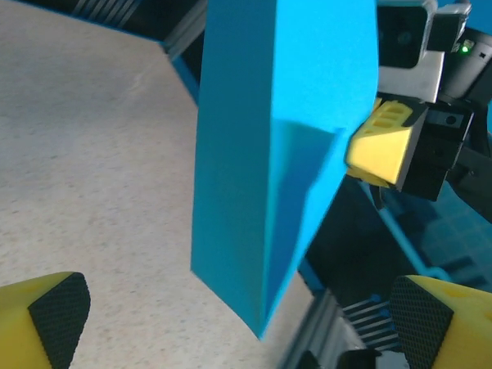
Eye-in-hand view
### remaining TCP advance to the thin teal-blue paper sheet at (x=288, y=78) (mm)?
76 mm

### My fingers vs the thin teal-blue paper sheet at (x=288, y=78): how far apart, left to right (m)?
0.021 m to the right

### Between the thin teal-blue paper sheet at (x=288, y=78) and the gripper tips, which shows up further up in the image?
the thin teal-blue paper sheet at (x=288, y=78)

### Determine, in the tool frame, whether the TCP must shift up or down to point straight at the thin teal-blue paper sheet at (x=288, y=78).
up

